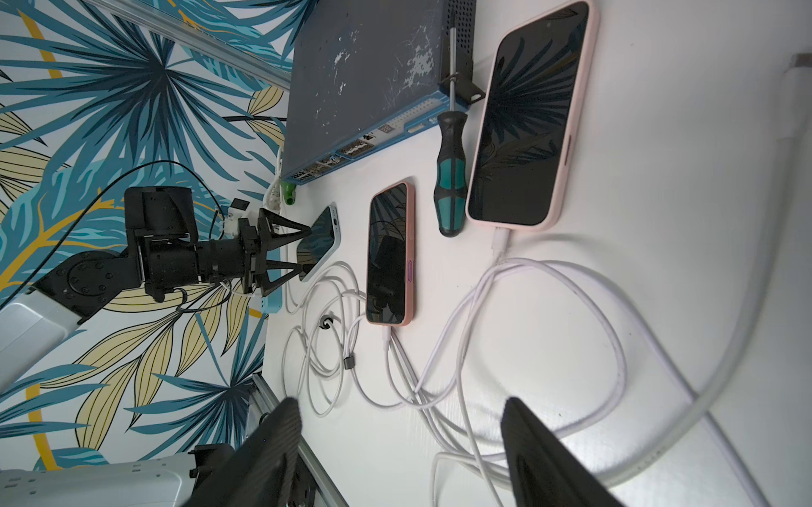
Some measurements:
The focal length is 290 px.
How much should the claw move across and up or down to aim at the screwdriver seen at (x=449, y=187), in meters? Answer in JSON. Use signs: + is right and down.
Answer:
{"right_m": 0.041, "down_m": -0.023}
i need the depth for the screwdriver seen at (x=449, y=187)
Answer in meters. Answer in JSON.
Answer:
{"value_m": 0.246}
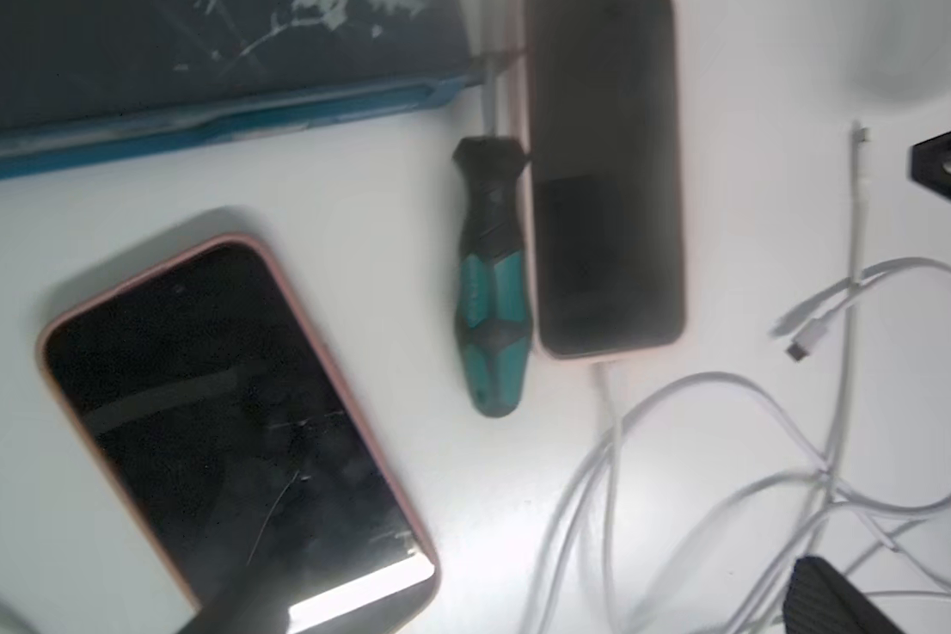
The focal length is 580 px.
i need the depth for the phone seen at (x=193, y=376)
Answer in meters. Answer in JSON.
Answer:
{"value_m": 0.195}
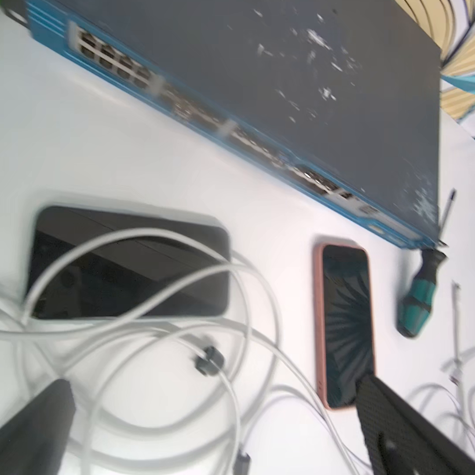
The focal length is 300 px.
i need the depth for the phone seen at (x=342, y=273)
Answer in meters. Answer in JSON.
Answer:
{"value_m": 0.310}
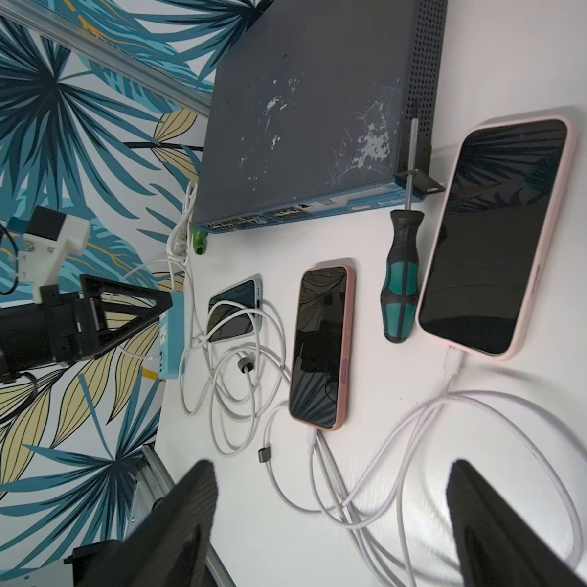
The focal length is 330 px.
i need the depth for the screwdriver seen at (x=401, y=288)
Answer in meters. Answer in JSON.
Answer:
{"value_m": 0.255}
